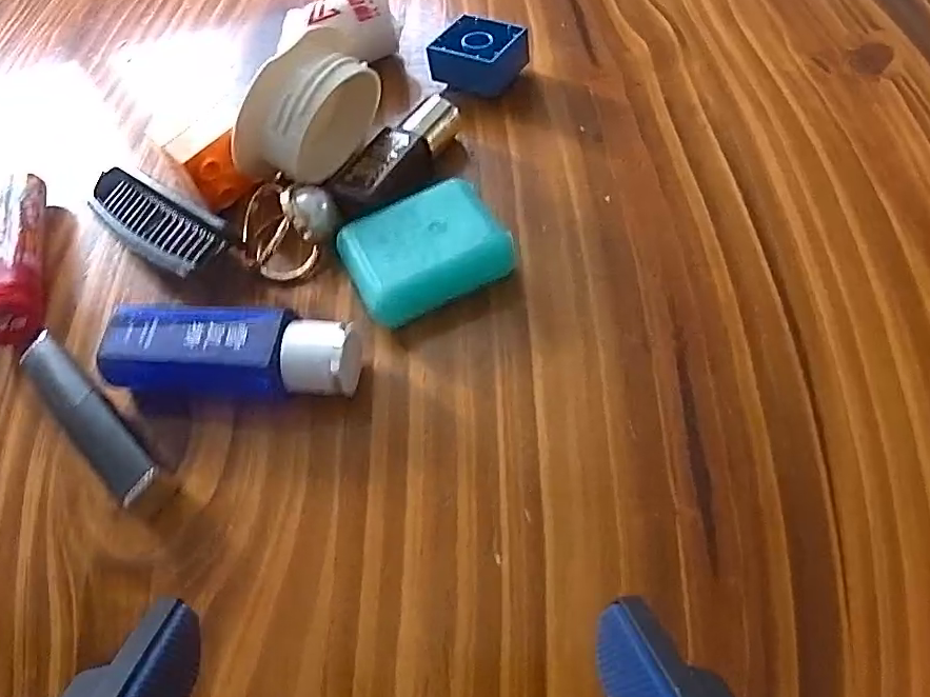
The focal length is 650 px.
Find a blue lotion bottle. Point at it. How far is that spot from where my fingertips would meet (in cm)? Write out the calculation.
Where the fingertips would meet: at (402, 615), depth ≈ 12.9 cm
Blue lotion bottle: at (155, 351), depth ≈ 19.6 cm
Forward = object depth - fingertip depth = 19.6 - 12.9 = 6.7 cm
Right of the fingertips ≈ -7.8 cm
Down from the fingertips ≈ -6.4 cm
Straight-line distance = √(forward² + right² + down²) = √(6.7² + (-7.8)² + (-6.4)²) = 12.1 cm
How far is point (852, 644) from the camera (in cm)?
14.2
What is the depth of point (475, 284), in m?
0.20
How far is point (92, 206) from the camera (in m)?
0.24
